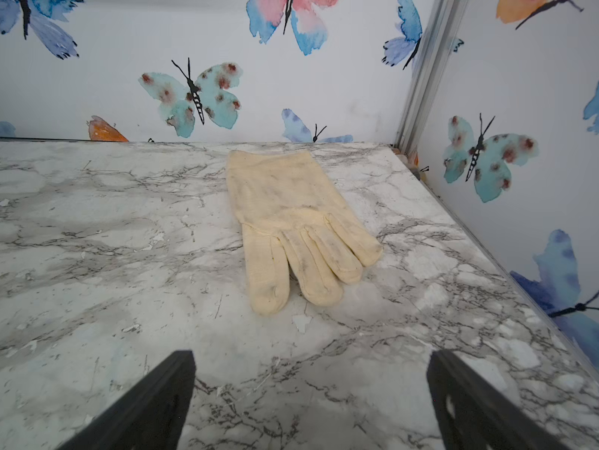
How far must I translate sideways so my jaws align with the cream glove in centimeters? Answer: left by 0.5
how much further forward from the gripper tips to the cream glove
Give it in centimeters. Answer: 17.2
